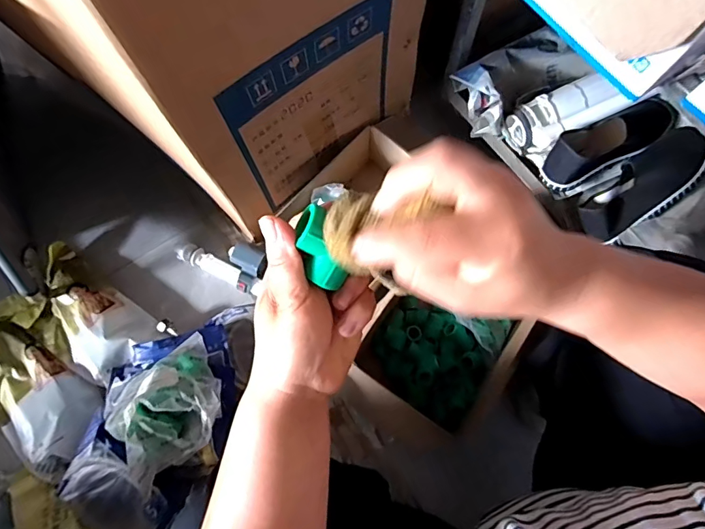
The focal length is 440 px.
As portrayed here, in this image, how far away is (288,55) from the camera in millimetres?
561

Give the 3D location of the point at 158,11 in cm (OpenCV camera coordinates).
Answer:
(-17.8, -23.3, 40.6)

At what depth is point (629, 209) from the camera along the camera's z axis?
818mm

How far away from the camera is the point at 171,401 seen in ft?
1.978

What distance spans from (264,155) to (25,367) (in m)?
0.549

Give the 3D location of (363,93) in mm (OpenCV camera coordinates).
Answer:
(19, -290, 740)

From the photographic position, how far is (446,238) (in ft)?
0.651

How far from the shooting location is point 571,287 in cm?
23.5

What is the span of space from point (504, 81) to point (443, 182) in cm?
74.0

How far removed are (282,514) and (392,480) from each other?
0.543m

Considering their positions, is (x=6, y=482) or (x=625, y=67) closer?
(x=625, y=67)

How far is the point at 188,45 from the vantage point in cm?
45.6

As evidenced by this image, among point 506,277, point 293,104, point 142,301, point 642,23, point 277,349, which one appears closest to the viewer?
point 506,277

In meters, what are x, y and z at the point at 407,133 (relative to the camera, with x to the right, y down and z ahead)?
(0.111, -0.263, 0.878)

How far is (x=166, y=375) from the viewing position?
63.6cm

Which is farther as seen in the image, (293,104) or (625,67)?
(293,104)

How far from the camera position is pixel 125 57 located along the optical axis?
41.6 centimetres

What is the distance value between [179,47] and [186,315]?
490 mm

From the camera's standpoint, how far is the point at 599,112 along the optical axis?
0.815 m

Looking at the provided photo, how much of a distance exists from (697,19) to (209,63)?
47.2cm

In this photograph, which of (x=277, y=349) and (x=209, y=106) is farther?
(x=209, y=106)

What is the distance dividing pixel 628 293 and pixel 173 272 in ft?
2.525

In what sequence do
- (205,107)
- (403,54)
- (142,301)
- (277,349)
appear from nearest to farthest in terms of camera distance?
(277,349), (205,107), (403,54), (142,301)
